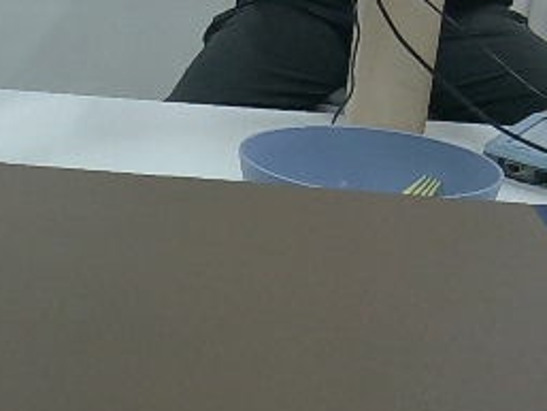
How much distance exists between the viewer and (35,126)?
1.149 metres

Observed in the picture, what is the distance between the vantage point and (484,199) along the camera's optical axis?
2.315 ft

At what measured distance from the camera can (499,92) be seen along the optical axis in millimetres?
1464

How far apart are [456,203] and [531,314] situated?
0.168 m

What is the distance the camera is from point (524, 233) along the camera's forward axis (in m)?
0.606

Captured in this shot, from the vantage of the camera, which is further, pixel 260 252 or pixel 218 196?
pixel 218 196

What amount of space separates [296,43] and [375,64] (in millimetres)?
311

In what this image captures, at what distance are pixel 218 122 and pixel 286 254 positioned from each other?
2.332ft

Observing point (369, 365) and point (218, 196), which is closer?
point (369, 365)

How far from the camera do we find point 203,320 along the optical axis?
1.467 feet

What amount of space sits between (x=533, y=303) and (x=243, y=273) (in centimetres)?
14.5

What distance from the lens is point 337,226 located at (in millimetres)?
589

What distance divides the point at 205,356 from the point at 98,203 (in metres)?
0.201

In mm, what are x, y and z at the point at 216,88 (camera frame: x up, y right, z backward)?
(166, -83, -1425)

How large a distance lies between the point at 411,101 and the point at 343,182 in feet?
1.420

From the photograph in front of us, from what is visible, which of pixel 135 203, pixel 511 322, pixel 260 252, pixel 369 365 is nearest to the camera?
pixel 369 365

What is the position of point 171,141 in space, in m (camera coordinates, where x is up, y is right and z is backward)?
(0.073, -0.117, -1.135)

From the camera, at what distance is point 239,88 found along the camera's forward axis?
144.5 cm

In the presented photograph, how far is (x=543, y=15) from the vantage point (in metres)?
2.474

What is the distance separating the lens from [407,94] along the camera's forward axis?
4.024 ft

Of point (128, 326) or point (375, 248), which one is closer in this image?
point (128, 326)

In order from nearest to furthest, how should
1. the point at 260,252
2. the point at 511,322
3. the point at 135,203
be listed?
the point at 511,322
the point at 260,252
the point at 135,203

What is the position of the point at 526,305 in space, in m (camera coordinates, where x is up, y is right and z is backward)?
(-0.050, 0.125, -0.499)
